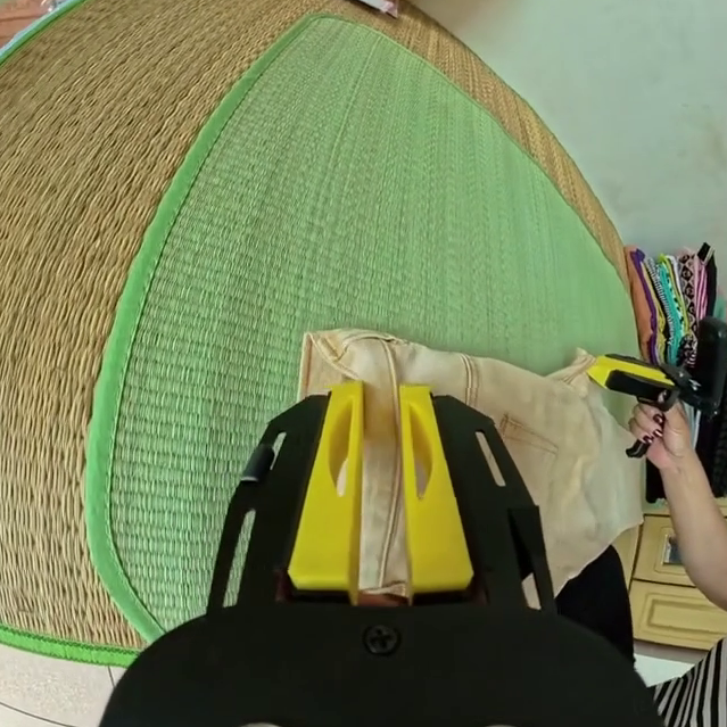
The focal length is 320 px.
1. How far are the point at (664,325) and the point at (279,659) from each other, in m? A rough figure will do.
about 1.35m
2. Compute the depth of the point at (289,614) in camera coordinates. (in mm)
about 46mm
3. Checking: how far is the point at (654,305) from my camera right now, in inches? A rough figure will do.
about 34in
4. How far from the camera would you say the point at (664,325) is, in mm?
about 816mm
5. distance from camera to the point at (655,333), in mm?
about 835mm
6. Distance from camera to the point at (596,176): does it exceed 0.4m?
yes
